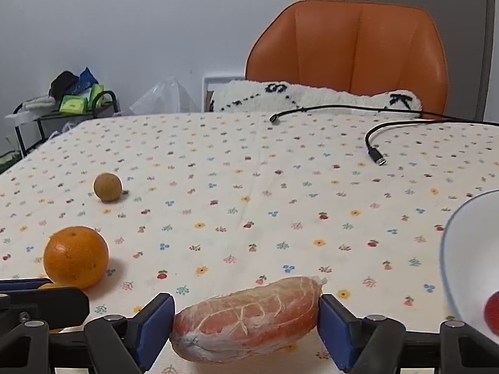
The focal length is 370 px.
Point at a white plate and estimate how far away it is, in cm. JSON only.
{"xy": [476, 233], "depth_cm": 19.4}
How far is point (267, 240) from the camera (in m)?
0.250
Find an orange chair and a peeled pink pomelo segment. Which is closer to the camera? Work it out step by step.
Orange chair: pixel (349, 53), depth ≈ 77.8 cm
Peeled pink pomelo segment: pixel (247, 319), depth ≈ 12.2 cm
Compare the depths: 12.2 < 77.8
Answer: peeled pink pomelo segment
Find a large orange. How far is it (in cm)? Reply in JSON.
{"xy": [76, 256], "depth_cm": 20.0}
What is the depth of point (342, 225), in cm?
25.9
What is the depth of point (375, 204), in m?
0.279
